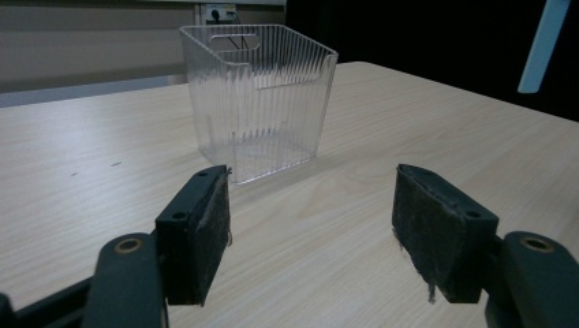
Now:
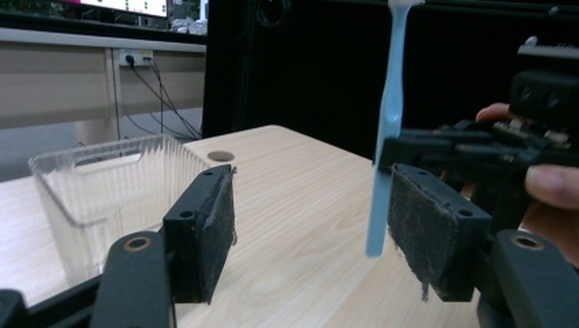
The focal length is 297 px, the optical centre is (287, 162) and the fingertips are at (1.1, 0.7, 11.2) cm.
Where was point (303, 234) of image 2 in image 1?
[403, 140]
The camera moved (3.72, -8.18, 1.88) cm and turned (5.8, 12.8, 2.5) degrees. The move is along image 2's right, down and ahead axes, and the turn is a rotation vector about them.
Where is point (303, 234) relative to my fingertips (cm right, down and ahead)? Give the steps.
Same point in image 1: (403, 140)
Lens distortion: small
Corrected for the turn = (403, 140) rotated by (-5.8, -12.8, -2.5) degrees = (331, 167)
Disparity in y = 167 − 234 = -67 px
Pixels from centre = 167 − 162 = 5 px
Depth = (focal length × move down − pixels from centre × move ahead) ÷ disparity = (297 × (-8.18) − 5 × 1.88) ÷ (-67) = (-2429.46 − 9.4) ÷ (-67) = -2438.86 ÷ (-67) = 36.4 cm
Right of the camera = (x − centre x) × depth ÷ focal length = (303 − 287) × 36.4 ÷ 297 = 2.0 cm
Down from the camera = (y − centre y) × depth ÷ focal length = (234 − 162) × 36.4 ÷ 297 = 8.8 cm
From the fingertips = (right, down, depth) − fingertips = (2.0, 8.8, 36.4) − (1.1, 0.7, 11.2) = (0.9, 8.1, 25.2) cm
Between the fingers? no
